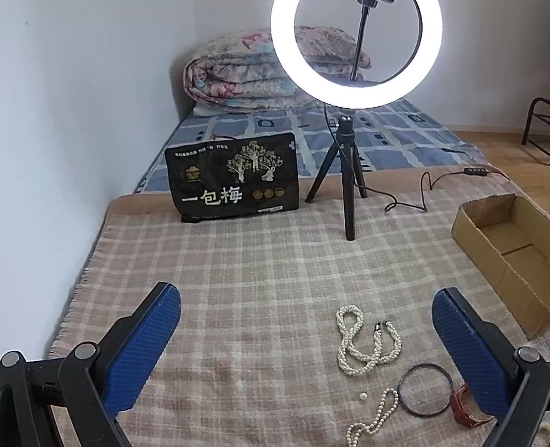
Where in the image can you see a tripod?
(349, 165)

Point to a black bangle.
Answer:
[426, 390]

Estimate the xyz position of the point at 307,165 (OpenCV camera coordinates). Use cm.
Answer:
(8.3, -14.6, 76.6)

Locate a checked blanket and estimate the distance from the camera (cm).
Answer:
[253, 275], 45.7 cm

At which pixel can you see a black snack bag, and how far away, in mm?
[235,178], 542 mm

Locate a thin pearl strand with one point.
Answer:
[352,444]

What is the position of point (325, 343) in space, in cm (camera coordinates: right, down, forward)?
(5.9, 14.9, 35.5)

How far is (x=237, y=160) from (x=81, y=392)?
499mm

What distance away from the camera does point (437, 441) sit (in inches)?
9.00

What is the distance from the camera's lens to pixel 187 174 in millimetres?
532

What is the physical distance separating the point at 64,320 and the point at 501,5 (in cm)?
245.7

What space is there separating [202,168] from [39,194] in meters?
0.292

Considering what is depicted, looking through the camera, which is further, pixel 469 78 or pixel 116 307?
pixel 469 78

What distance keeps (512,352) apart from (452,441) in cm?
28.3

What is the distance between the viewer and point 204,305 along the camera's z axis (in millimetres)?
413

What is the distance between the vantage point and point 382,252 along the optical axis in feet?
1.540

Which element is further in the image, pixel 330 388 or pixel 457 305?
pixel 330 388

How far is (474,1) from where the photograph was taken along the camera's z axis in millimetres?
1186

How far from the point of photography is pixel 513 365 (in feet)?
0.187

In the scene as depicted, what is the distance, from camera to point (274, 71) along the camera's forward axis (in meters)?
1.085

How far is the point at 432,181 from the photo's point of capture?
633 mm

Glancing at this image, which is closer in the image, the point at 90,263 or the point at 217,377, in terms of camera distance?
the point at 217,377

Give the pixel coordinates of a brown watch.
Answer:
[468, 409]
